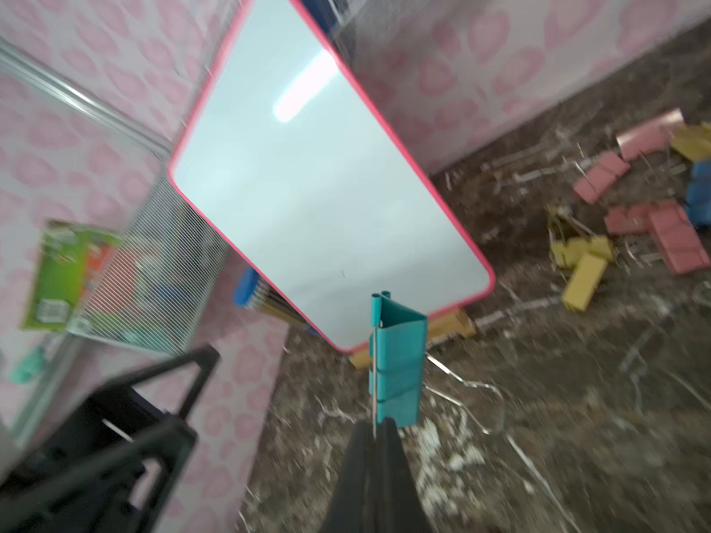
Question: how far away is point (459, 431) from the camera in this shot
I need it in inches. A rough figure will do.
Answer: about 14 in

Question: how far away is point (277, 32) from the camera in this shot
I need it in inches. A rough figure will do.
Answer: about 10 in

Question: how far away is point (592, 81) from the camera in this shot
I need it in inches. A rough figure will do.
Answer: about 15 in

